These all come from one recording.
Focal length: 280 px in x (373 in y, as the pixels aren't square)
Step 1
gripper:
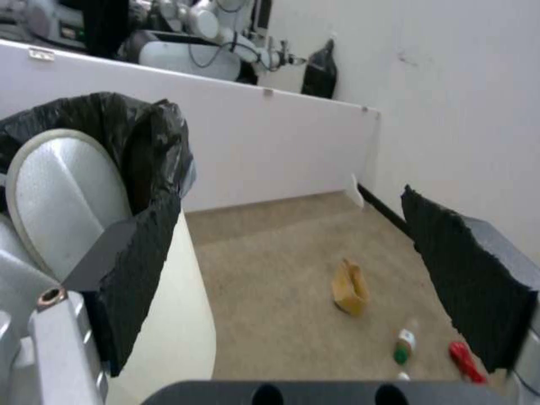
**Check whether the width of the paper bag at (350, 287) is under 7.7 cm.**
No

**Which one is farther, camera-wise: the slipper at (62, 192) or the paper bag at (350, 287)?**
The paper bag

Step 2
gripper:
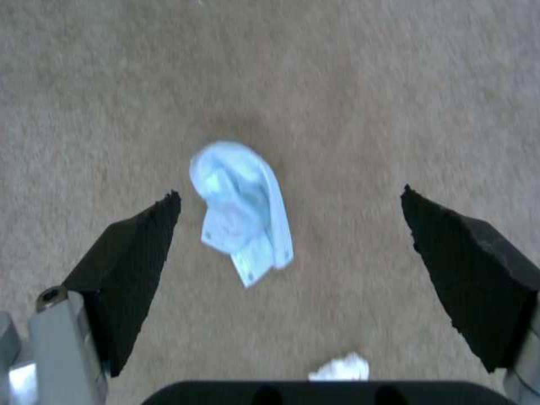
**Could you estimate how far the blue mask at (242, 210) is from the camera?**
27.4 cm

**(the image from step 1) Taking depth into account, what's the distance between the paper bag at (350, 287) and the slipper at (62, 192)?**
87.5 cm

